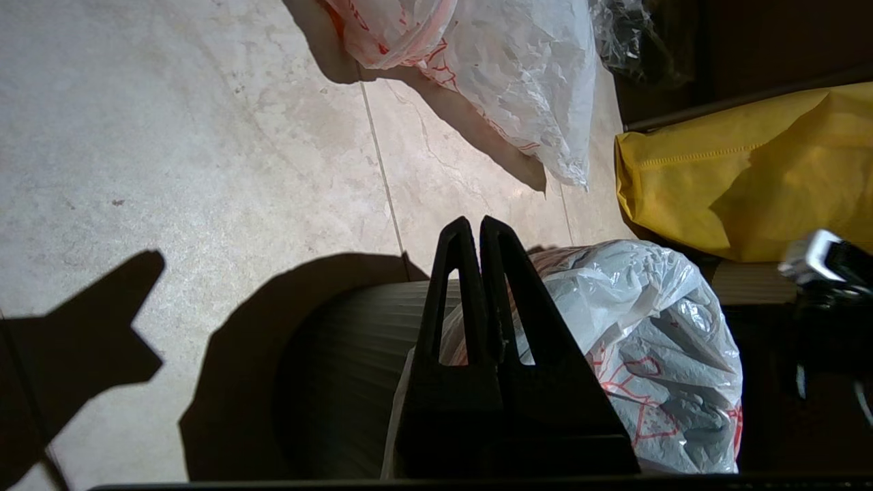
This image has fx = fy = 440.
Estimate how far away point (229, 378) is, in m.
0.35
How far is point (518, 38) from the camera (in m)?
0.38
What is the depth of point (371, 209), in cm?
43.4
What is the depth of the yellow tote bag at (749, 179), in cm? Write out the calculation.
True span ≈ 21.9 cm
Edges: (742, 106), (757, 260)
Apparent span = √((757 - 742)² + (260 - 106)²) = 155 px
Depth = focal length · true span / apparent span = 440 · 21.9 / 155 = 62.2 cm
